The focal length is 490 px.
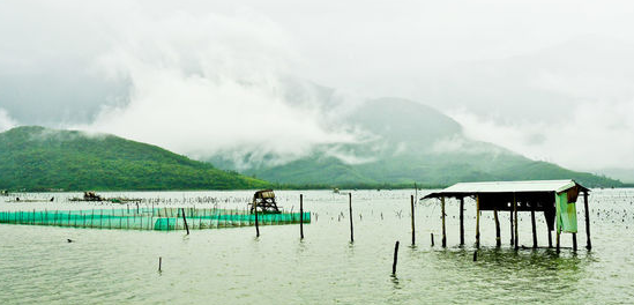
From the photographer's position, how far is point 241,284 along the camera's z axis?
1206 inches

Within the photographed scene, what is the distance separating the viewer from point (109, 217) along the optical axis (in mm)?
68335

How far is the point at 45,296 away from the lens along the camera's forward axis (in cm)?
2751

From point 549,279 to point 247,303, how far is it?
62.0 feet

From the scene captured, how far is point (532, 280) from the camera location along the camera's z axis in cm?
3056

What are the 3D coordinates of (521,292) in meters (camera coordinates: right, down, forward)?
(11.37, 7.81, 27.34)

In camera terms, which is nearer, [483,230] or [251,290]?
[251,290]

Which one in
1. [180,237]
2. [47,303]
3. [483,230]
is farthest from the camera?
[483,230]

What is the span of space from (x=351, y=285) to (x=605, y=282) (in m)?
15.8

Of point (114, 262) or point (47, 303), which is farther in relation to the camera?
point (114, 262)

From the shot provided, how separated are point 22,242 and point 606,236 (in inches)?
2563

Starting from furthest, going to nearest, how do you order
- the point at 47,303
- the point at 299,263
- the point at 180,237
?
the point at 180,237 → the point at 299,263 → the point at 47,303

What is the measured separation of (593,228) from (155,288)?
62773 millimetres

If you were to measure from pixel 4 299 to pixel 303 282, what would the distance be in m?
16.6

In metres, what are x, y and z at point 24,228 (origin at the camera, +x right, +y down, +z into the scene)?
(-39.45, 10.22, 67.23)

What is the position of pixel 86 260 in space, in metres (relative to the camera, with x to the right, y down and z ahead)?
(-18.57, 8.69, 39.98)

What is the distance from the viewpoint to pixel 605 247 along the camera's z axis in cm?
4626

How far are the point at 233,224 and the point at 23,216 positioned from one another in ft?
111

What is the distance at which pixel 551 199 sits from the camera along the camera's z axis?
4157cm

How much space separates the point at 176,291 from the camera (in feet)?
93.7

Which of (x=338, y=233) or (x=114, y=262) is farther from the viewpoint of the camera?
(x=338, y=233)

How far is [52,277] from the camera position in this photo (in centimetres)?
3275

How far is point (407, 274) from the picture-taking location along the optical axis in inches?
1303
